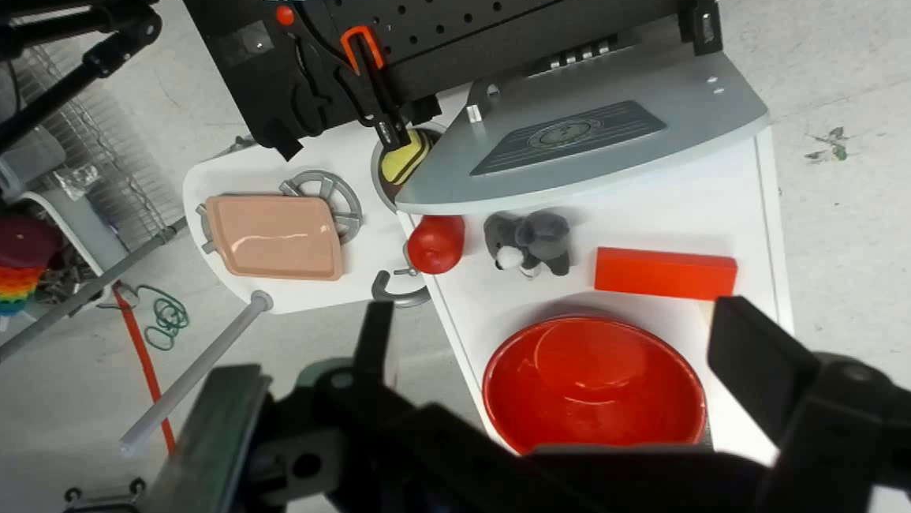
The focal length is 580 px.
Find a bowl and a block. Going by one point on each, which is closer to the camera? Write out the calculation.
Bowl: at (595, 385), depth ≈ 48.0 cm
Block: at (666, 273), depth ≈ 39.9 cm
Compare the depths: 39.9 < 48.0
Answer: block
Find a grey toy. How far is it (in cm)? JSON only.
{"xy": [541, 235], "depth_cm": 38.6}
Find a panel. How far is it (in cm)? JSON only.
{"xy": [579, 136], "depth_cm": 40.8}
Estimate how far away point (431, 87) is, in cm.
51.8
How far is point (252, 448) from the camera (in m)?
0.098
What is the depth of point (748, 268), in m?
0.400
